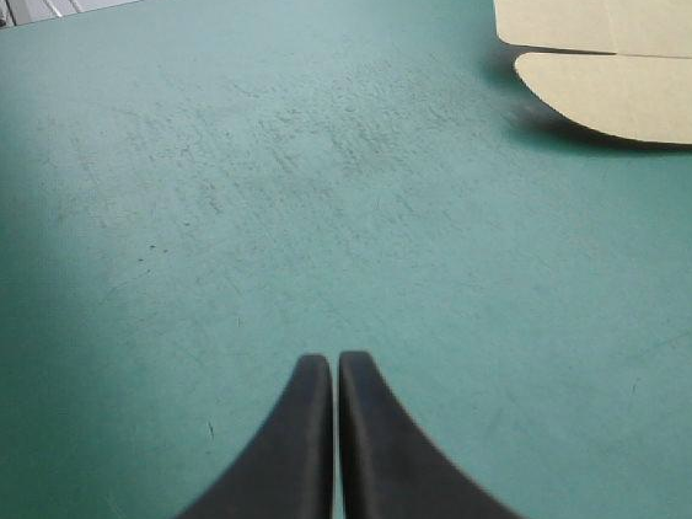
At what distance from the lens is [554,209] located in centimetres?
43.9

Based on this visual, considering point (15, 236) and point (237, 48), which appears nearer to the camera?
point (15, 236)

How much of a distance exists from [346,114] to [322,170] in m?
0.09

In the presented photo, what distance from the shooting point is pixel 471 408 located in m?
0.32

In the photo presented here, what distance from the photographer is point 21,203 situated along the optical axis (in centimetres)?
44.6

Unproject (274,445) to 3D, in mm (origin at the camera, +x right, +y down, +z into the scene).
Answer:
(-10, 25, 84)

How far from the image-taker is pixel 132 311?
1.215 ft

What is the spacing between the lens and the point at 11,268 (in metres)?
0.40

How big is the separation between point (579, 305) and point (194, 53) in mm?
456

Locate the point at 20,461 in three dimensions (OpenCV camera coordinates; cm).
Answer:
(-16.0, 9.9, 30.1)

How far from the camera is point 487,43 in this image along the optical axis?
0.63 metres

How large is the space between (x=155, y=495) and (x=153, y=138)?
314mm

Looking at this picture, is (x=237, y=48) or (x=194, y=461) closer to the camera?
(x=194, y=461)

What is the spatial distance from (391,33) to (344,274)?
1.202ft

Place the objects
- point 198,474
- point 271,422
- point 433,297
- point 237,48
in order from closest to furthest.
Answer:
point 271,422 → point 198,474 → point 433,297 → point 237,48

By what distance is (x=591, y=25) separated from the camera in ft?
2.02

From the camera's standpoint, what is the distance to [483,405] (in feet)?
1.07

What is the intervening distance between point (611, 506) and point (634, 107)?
1.222 ft

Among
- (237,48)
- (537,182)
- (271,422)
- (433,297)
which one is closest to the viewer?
(271,422)

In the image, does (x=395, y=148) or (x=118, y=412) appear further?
(x=395, y=148)

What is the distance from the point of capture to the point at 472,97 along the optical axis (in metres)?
0.55

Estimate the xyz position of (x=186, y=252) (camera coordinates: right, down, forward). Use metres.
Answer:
(-0.108, -0.005, 0.408)

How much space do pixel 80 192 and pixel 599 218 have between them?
379 mm
